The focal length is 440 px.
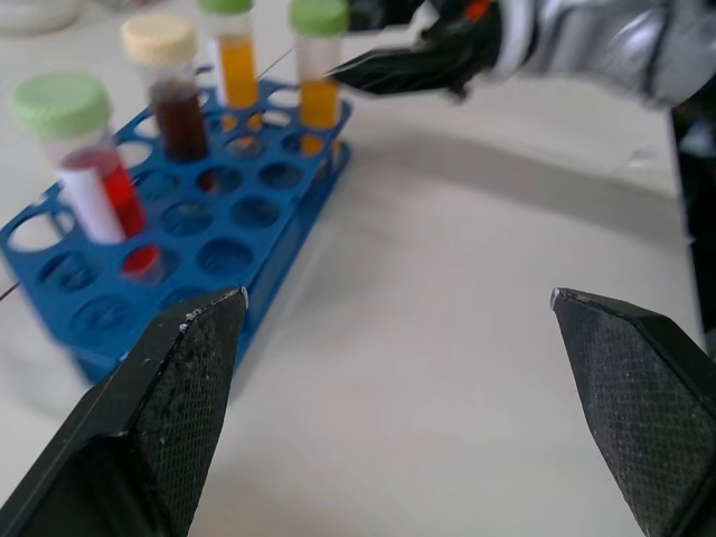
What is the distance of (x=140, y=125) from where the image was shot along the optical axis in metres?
0.303

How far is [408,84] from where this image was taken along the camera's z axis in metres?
0.250

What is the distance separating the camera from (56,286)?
0.210m

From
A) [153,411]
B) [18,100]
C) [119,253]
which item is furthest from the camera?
[119,253]

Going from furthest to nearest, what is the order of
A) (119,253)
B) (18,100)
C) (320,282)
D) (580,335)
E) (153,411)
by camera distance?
(320,282), (119,253), (18,100), (580,335), (153,411)

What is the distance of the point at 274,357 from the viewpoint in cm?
23.9

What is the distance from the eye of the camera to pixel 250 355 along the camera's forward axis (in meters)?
0.239

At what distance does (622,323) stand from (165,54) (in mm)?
233

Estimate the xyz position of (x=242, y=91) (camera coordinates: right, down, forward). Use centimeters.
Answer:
(-7.9, -12.5, 30.7)

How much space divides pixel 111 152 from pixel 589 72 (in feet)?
0.923

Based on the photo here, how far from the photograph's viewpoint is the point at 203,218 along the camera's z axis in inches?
9.78

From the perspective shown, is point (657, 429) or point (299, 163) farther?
point (299, 163)

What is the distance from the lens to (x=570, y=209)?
346 millimetres

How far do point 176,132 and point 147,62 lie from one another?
0.140 feet

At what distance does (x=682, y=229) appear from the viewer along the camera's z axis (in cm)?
34.8

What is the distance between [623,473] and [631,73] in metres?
0.272

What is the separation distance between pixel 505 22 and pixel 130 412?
29.2 centimetres

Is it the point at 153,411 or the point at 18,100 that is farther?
the point at 18,100

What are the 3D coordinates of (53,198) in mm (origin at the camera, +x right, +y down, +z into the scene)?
(-162, -39, 236)

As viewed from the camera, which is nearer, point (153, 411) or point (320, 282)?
point (153, 411)

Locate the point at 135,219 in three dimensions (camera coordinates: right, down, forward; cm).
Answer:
(-11.3, -2.6, 22.8)

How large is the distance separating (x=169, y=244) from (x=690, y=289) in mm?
339

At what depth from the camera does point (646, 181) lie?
0.384m
